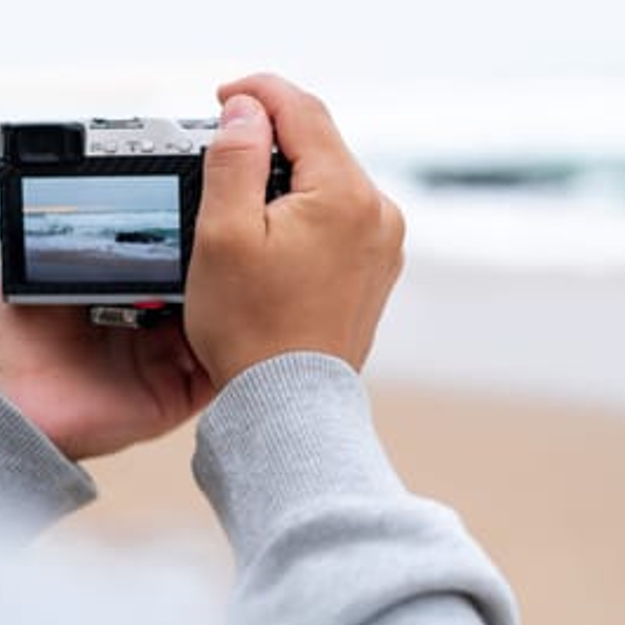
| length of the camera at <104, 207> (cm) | 11.5 |
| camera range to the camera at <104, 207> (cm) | 94.2 |
